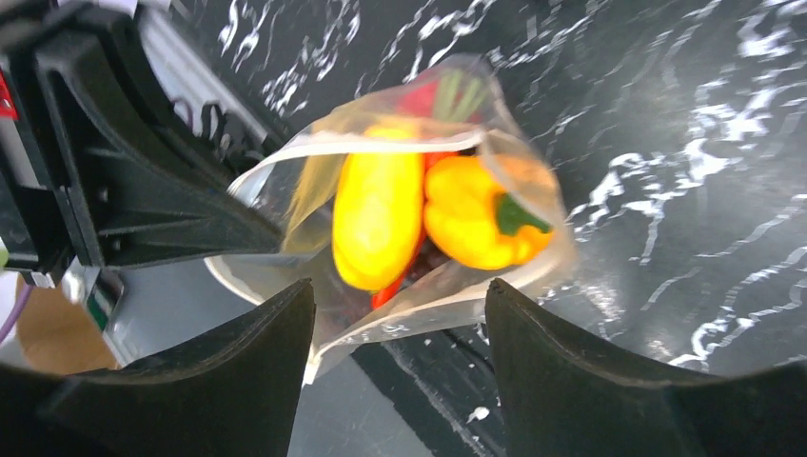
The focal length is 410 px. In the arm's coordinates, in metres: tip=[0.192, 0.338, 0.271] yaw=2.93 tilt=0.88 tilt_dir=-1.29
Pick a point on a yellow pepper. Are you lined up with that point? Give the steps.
Yellow pepper: at (482, 228)
Where the gripper would land if it went straight down: (488, 244)
Gap right in the picture ≈ -0.003 m
Gap up in the picture ≈ 0.009 m
Picture right, in the arm's axes = (cos(yaw), sin(yaw)) = (cos(2.93), sin(2.93)) = (-0.978, 0.210)
Picture up, in the arm's axes = (-sin(yaw), cos(yaw)) = (-0.210, -0.978)
Move = gap right × picture right + gap up × picture up = -0.003 × (-0.978, 0.210) + 0.009 × (-0.210, -0.978) = (0.001, -0.009) m
Target = tip + move = (0.192, 0.338) + (0.001, -0.009) = (0.193, 0.329) m
Length of the move = √(0.001² + (-0.009)²) = 0.009 m
Lined up (within 0.02 m)? 0.009 < 0.02, so yes
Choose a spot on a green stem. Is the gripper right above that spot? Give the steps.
Green stem: at (514, 218)
Where the gripper would land if it went straight down: (488, 244)
Gap right in the picture ≈ 0.013 m
Gap up in the picture ≈ 0.015 m
Picture right, in the arm's axes = (cos(yaw), sin(yaw)) = (cos(2.93), sin(2.93)) = (-0.978, 0.210)
Picture up, in the arm's axes = (-sin(yaw), cos(yaw)) = (-0.210, -0.978)
Move = gap right × picture right + gap up × picture up = 0.013 × (-0.978, 0.210) + 0.015 × (-0.210, -0.978) = (-0.016, -0.012) m
Target = tip + move = (0.192, 0.338) + (-0.016, -0.012) = (0.176, 0.326) m
Length of the move = √((-0.016)² + (-0.012)²) = 0.02000 m
Lined up (within 0.02 m)? 0.02000 ≥ 0.02, so no
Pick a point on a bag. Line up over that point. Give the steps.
Bag: at (446, 145)
Where the gripper would land if it went straight down: (488, 244)
Gap right in the picture ≈ 0.006 m, ignoring height (the point only appears left of the landing spot because of the viewpoint)
Gap up in the picture ≈ 0.051 m
Picture right, in the arm's axes = (cos(yaw), sin(yaw)) = (cos(2.93), sin(2.93)) = (-0.978, 0.210)
Picture up, in the arm's axes = (-sin(yaw), cos(yaw)) = (-0.210, -0.978)
Move = gap right × picture right + gap up × picture up = 0.006 × (-0.978, 0.210) + 0.051 × (-0.210, -0.978) = (-0.017, -0.049) m
Target = tip + move = (0.192, 0.338) + (-0.017, -0.049) = (0.175, 0.289) m
Length of the move = √((-0.017)² + (-0.049)²) = 0.052 m
Lined up already (within 0.02 m)? 0.052 ≥ 0.02, so no
